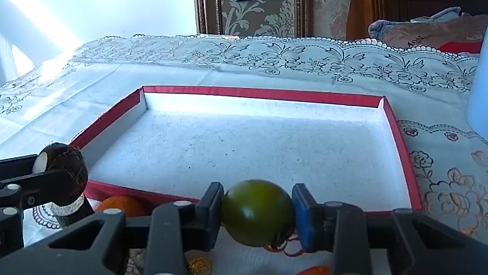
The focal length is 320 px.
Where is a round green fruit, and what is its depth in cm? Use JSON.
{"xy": [256, 208], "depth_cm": 12.3}
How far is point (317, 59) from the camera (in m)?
0.59
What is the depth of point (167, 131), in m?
0.37
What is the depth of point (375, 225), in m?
0.09
